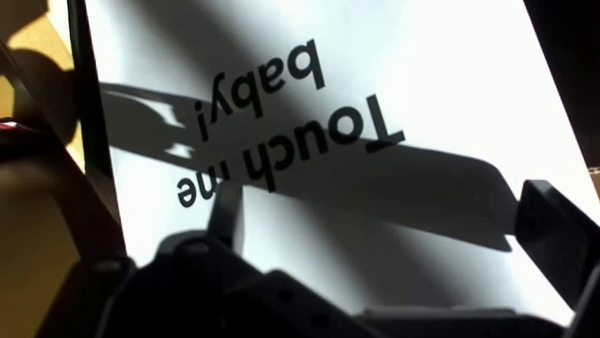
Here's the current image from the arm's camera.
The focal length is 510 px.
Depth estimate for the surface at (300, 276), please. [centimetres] 22
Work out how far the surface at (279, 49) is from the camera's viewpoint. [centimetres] 23
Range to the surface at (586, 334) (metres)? 0.08
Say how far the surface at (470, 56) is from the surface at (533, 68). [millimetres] 22
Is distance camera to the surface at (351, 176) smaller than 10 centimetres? no
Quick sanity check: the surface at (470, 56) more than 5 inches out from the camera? yes
